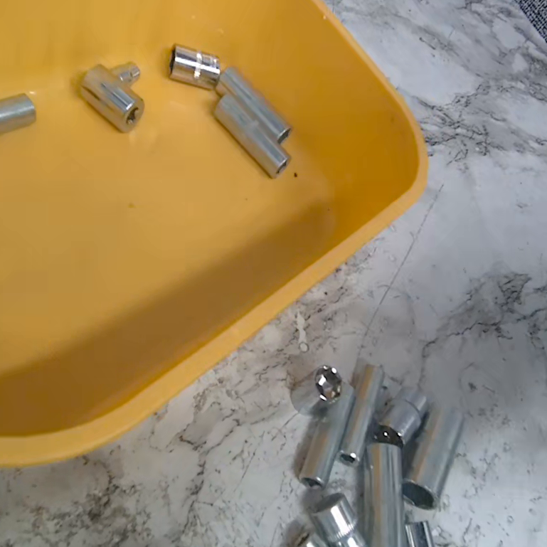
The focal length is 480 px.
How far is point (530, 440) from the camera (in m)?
0.262
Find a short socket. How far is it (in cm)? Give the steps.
Position in the image: (195, 68)
Endpoints: (170, 60), (220, 74)
Size in pixels = √((220 − 170)² + (74 − 60)²) = 52 px
True size ≈ 2.6 cm
Depth = focal length × true size ÷ size in pixels = 480 × 2.6 ÷ 52 = 24.0 cm
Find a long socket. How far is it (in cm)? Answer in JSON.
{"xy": [384, 521], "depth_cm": 19.3}
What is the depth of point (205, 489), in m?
0.178
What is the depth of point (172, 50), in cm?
24.9
